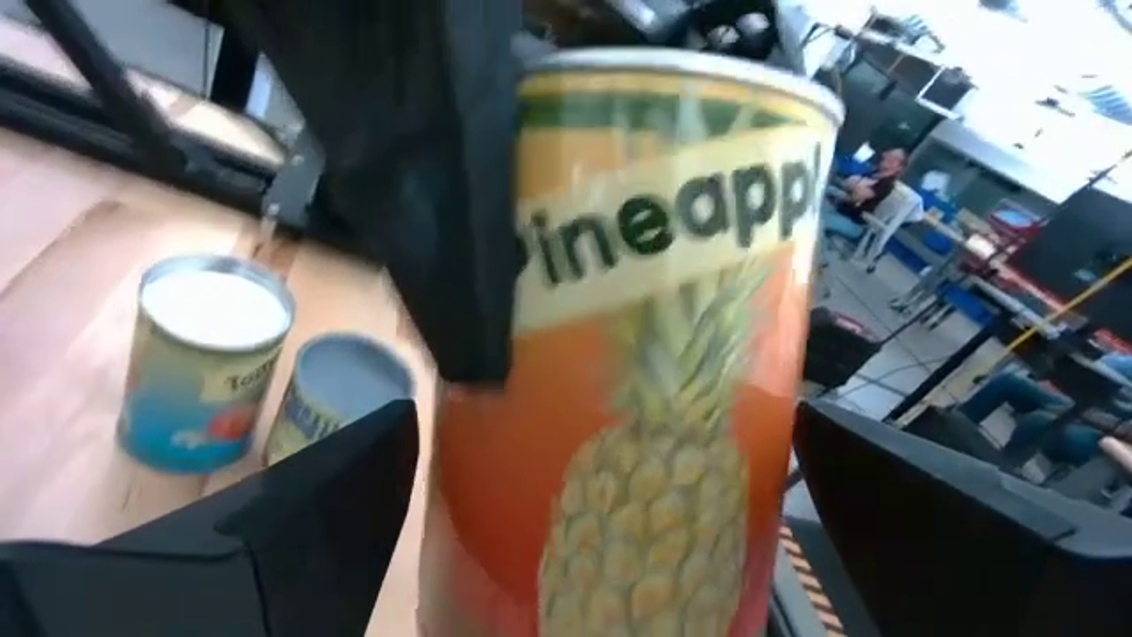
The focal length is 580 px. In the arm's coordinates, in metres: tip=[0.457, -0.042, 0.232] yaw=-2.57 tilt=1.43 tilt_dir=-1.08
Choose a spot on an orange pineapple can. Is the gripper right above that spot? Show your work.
Orange pineapple can: at (655, 354)
Where the gripper would land: (617, 420)
Error right in the picture ≈ -0.012 m, ignoring height (the point only appears right of the landing spot because of the viewpoint)
Error up in the picture ≈ -0.020 m, ignoring height (the point only appears above the landing spot because of the viewpoint)
Picture right, in the arm's axes = (cos(yaw), sin(yaw)) = (cos(-2.57), sin(-2.57)) = (-0.841, -0.541)
Picture up, in the arm's axes = (-sin(yaw), cos(yaw)) = (0.541, -0.841)
Move = error right × picture right + error up × picture up = -0.012 × (-0.841, -0.541) + (-0.020) × (0.541, -0.841) = (-0.001, 0.023) m
Goal = tip + move = (0.457, -0.042) + (-0.001, 0.023) = (0.456, -0.019) m
Length of the move = √((-0.001)² + 0.023²) = 0.023 m
Lined up (within 0.02 m)? 0.023 ≥ 0.02, so no
